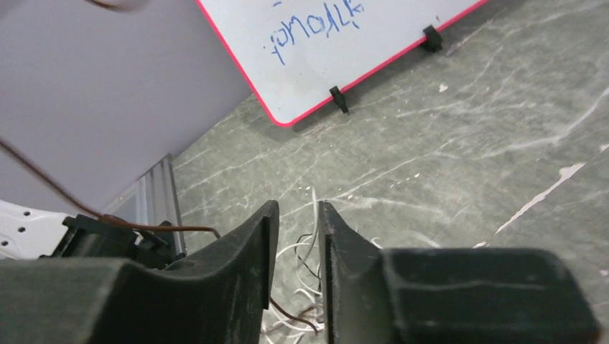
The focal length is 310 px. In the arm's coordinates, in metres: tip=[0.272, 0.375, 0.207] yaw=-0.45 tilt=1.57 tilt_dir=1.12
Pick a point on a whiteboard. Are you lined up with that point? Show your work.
Whiteboard: pixel (307, 46)
Spot straight below the gripper: (403, 313)
Offset right in the picture ≈ -0.047 m
Offset up in the picture ≈ 0.350 m
Picture right, in the arm's axes = (cos(yaw), sin(yaw)) = (cos(-0.45), sin(-0.45)) = (0.900, -0.435)
Picture up, in the arm's axes = (-sin(yaw), cos(yaw)) = (0.435, 0.900)
Move = offset right × picture right + offset up × picture up = -0.047 × (0.900, -0.435) + 0.350 × (0.435, 0.900) = (0.110, 0.335) m
Target = tip + move = (0.272, 0.375) + (0.110, 0.335) = (0.382, 0.710) m
Distance to move = √(0.110² + 0.335²) = 0.353 m
Lined up (within 0.02 m)? 0.353 ≥ 0.02, so no
